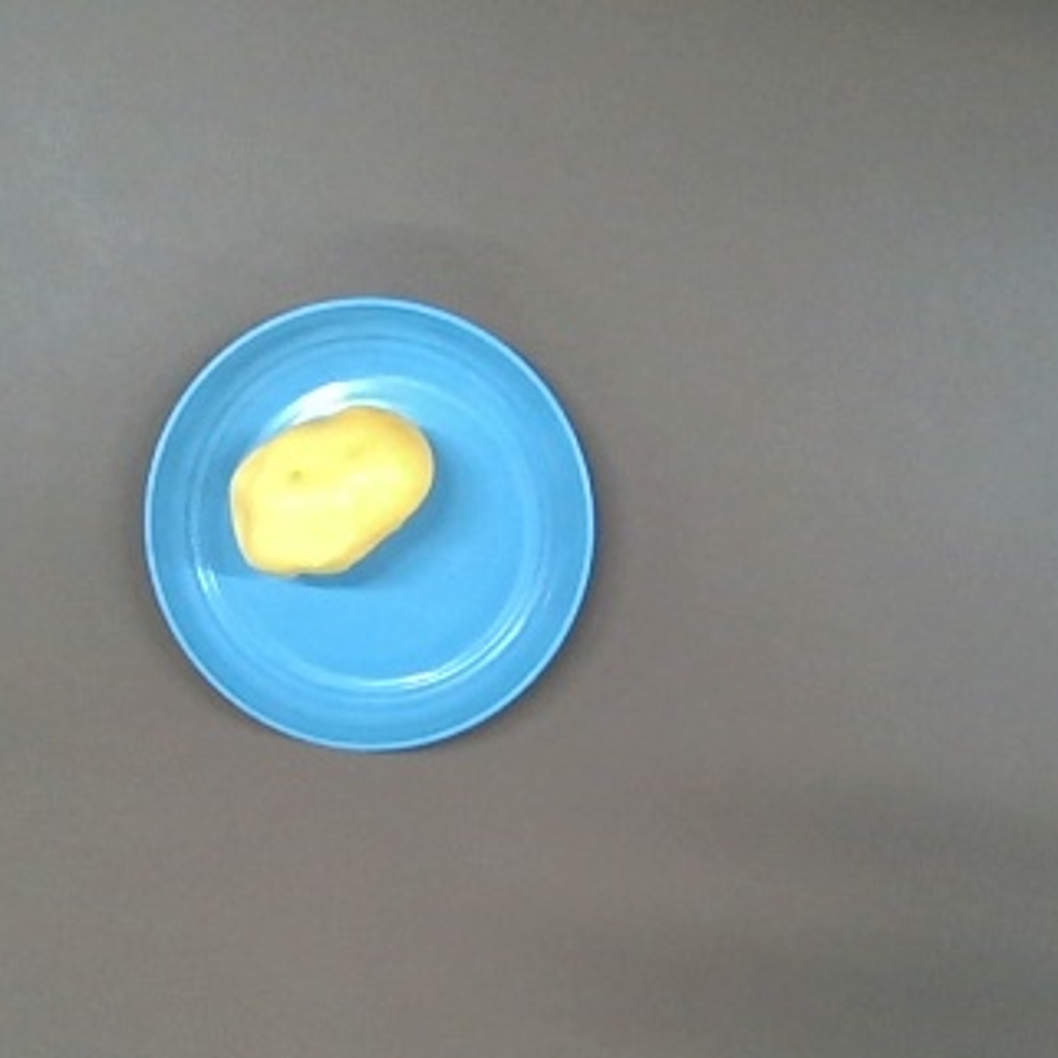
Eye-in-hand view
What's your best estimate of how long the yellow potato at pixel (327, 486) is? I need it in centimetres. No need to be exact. Probably 9 centimeters.
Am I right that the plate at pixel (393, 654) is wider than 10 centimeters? yes
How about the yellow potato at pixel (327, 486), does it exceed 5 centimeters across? yes
